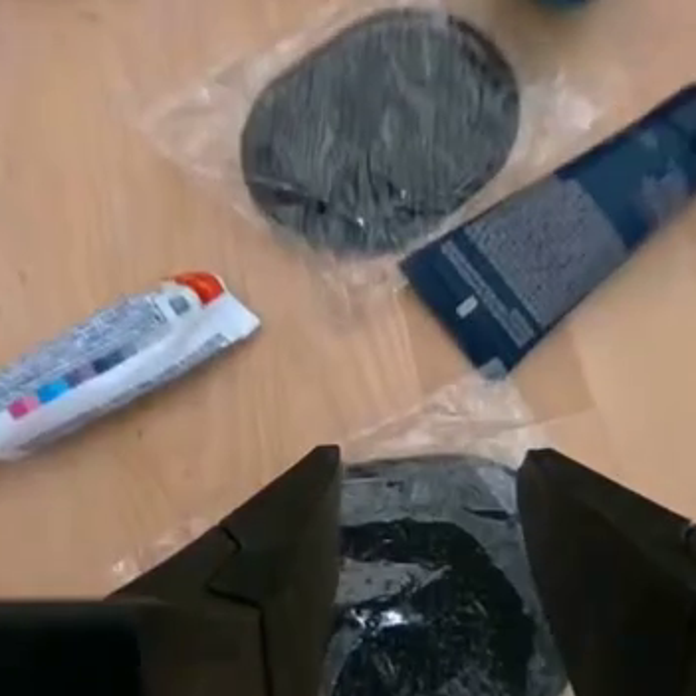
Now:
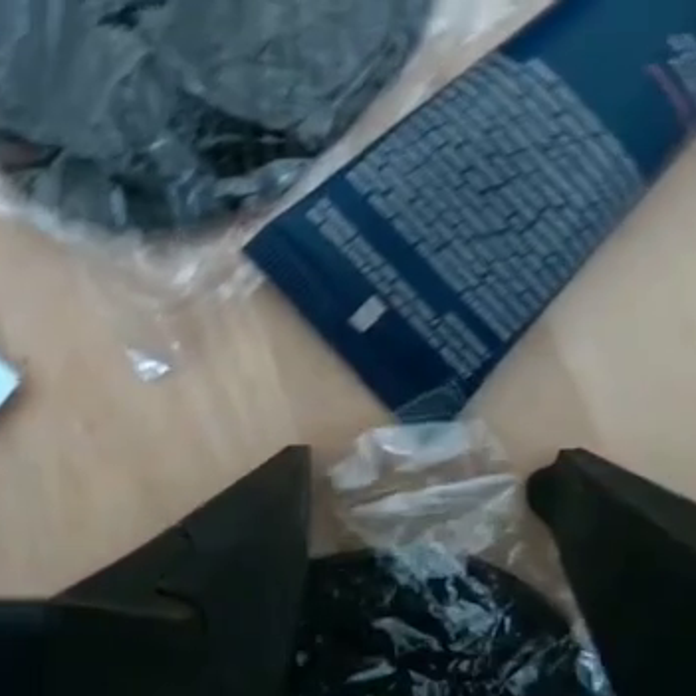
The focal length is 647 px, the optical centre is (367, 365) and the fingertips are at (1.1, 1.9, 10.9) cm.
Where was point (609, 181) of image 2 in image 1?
[608, 248]
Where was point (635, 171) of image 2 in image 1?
[622, 245]
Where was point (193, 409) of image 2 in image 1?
[357, 353]
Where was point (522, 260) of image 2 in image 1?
[557, 284]
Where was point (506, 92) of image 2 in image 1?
[556, 195]
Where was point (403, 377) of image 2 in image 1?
[483, 344]
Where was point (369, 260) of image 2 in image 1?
[473, 276]
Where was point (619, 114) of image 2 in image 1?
[615, 214]
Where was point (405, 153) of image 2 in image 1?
[498, 220]
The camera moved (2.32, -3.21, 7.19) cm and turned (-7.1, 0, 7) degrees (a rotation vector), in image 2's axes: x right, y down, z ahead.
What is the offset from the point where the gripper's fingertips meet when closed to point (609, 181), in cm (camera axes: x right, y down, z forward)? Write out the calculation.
In image 1: (608, 248)
Lens distortion: small
With the camera's turn undone = (608, 248) rotated by (7.1, 0, -7) degrees = (595, 133)
Shift in y = 133 - 181 = -48 px
Pixels from centre = 133 - 365 = -232 px
Depth = (focal length * move down - pixels from centre * move ahead) / shift = (647 * (-3.21) - (-232) * 7.19) / (-48) = (-2076.87 - (-1668.08)) / (-48) = -408.79 / (-48) = 8.5 cm
Right of the camera = (x - centre x) * depth / focal length = (609 - 367) * 8.5 / 647 = 3.2 cm
Down from the camera = (y - centre y) * depth / focal length = (181 - 365) * 8.5 / 647 = -2.4 cm
From the fingertips = (right, down, depth) - fingertips = (3.2, -2.4, 8.5) - (1.1, 1.9, 10.9) = (2.1, -4.3, -2.4) cm
Would closing now pinch that exact spot? no
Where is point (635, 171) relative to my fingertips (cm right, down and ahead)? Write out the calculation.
In image 1: (622, 245)
Lens distortion: small
With the camera's turn undone = (622, 245) rotated by (7.1, 0, -7) degrees = (609, 128)
Shift in y = 128 - 171 = -43 px
Pixels from centre = 128 - 365 = -237 px
Depth = (focal length * move down - pixels from centre * move ahead) / shift = (647 * (-3.21) - (-237) * 7.19) / (-43) = (-2076.87 - (-1704.03)) / (-43) = -372.84 / (-43) = 8.7 cm
Right of the camera = (x - centre x) * depth / focal length = (635 - 367) * 8.7 / 647 = 3.6 cm
Down from the camera = (y - centre y) * depth / focal length = (171 - 365) * 8.7 / 647 = -2.6 cm
From the fingertips = (right, down, depth) - fingertips = (3.6, -2.6, 8.7) - (1.1, 1.9, 10.9) = (2.5, -4.5, -2.2) cm
Would closing now pinch that exact spot? no
